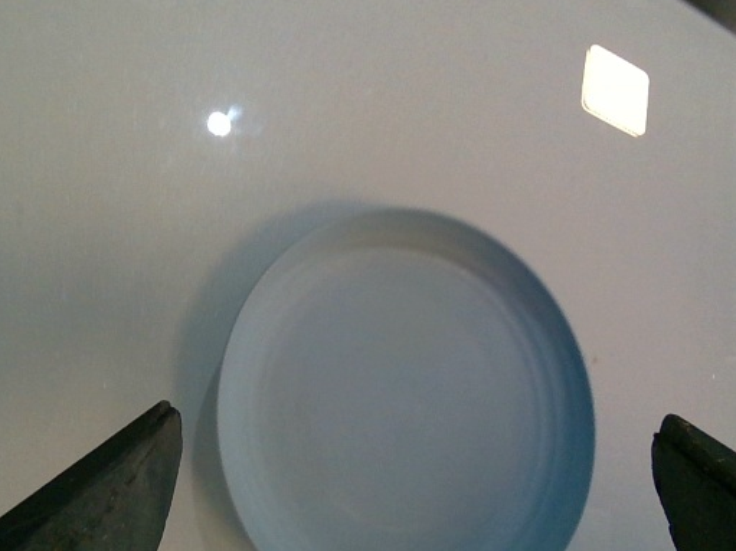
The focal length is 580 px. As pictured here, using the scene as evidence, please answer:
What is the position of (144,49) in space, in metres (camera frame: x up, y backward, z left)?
(0.115, -0.297, 0.114)

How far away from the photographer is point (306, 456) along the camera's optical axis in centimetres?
26.4

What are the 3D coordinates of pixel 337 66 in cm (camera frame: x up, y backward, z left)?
(12.3, -34.5, 1.8)

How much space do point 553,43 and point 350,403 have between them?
1.048 ft

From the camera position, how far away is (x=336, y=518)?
25.7 centimetres

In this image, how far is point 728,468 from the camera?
8.3 centimetres

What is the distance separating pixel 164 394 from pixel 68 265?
71 mm

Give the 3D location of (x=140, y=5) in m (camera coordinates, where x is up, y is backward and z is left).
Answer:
(0.141, -0.304, 0.119)

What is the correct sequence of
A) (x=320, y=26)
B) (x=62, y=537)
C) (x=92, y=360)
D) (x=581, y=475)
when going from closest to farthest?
(x=62, y=537) → (x=92, y=360) → (x=581, y=475) → (x=320, y=26)

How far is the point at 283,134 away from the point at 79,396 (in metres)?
0.166

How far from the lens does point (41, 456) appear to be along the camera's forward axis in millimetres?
226

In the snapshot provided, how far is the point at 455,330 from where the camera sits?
31.7cm

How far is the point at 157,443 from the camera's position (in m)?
0.088

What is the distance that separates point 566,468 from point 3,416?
0.266 metres

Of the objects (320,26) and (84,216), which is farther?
(320,26)

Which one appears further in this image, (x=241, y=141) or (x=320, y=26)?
(x=320, y=26)

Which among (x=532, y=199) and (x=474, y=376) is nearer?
(x=474, y=376)

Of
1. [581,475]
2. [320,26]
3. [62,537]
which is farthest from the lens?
[320,26]

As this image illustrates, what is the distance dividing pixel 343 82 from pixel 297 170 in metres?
0.070

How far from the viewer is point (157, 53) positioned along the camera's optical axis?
29.9 centimetres

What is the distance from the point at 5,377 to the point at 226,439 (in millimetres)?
94

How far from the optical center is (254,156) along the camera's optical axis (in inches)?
11.87

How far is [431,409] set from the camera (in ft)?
0.974
